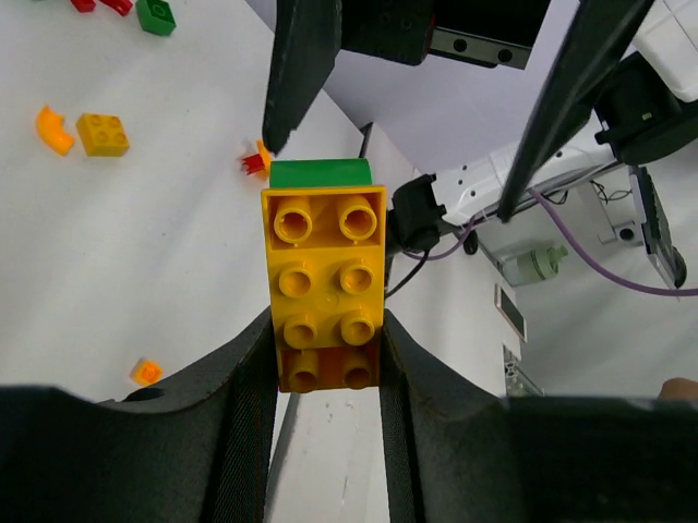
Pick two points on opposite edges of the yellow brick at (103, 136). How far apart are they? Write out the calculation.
True size ≈ 3.6 cm
Edges: (103, 114), (103, 155)
Size in pixels = 155 - 114 = 41 px
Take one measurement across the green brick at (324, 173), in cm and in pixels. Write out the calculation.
True size ≈ 2.9 cm
Edges: (270, 175), (369, 172)
Size in pixels = √((369 - 270)² + (175 - 172)²) = 99 px
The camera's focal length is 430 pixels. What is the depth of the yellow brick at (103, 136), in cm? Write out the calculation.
Distance from the camera = focal length · true size / size in pixels = 430 · 3.6 / 41 = 37.8 cm
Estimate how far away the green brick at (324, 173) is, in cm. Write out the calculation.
Distance from the camera = focal length · true size / size in pixels = 430 · 2.9 / 99 = 12.6 cm
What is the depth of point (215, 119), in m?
0.510
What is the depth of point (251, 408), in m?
0.096
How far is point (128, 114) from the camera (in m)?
0.418
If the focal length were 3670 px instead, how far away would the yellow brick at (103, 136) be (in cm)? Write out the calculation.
Distance from the camera = focal length · true size / size in pixels = 3670 · 3.6 / 41 = 322.2 cm
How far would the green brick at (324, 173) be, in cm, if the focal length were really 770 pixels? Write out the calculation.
Distance from the camera = focal length · true size / size in pixels = 770 · 2.9 / 99 = 22.6 cm
